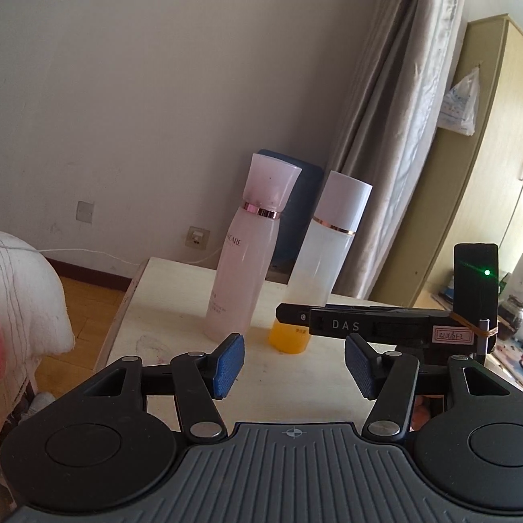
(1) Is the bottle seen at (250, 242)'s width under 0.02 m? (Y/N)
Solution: N
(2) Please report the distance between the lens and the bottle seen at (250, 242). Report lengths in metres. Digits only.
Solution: 0.245
